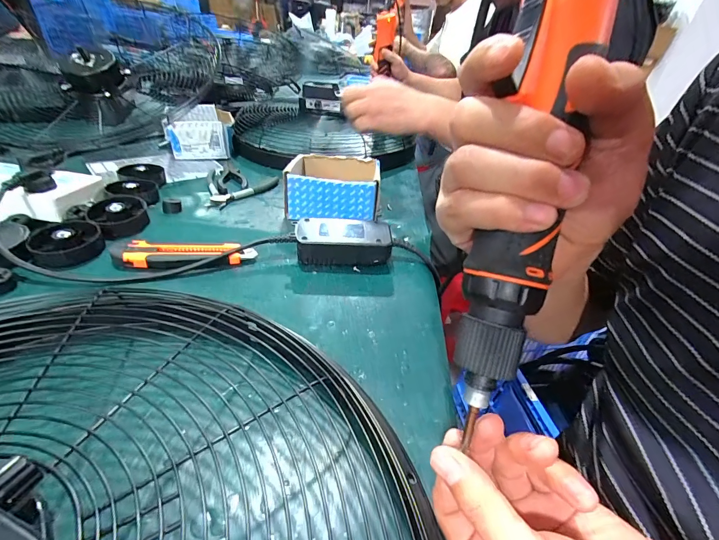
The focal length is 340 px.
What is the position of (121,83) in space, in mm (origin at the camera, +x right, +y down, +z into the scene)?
(-434, -340, 621)

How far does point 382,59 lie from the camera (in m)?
0.878

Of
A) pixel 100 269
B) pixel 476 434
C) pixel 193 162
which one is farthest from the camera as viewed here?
pixel 193 162

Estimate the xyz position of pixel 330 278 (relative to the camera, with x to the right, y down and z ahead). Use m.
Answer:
(-0.035, 0.010, 0.410)

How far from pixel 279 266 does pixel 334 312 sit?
0.337 feet

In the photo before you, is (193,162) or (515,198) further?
(193,162)

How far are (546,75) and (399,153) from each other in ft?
1.986

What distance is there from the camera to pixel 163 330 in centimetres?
32.3

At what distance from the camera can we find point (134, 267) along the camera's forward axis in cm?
38.7

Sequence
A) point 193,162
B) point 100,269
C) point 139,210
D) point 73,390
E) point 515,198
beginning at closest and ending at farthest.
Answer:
1. point 515,198
2. point 73,390
3. point 100,269
4. point 139,210
5. point 193,162

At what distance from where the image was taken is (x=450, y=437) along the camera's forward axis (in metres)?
0.189

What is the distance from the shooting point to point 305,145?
81.9 centimetres

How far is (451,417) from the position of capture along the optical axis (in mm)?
280

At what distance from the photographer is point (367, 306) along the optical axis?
37.5 centimetres

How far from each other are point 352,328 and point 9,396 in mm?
272

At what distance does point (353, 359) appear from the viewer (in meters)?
0.321

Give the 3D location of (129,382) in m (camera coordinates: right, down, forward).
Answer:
(-0.192, 0.094, 0.284)

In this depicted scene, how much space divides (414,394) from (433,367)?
0.122 ft

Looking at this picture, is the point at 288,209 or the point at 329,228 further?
the point at 288,209

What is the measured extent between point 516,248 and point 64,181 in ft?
1.909

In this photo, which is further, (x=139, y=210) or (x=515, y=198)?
(x=139, y=210)

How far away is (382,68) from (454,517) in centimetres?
96.5

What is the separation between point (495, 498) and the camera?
0.530ft
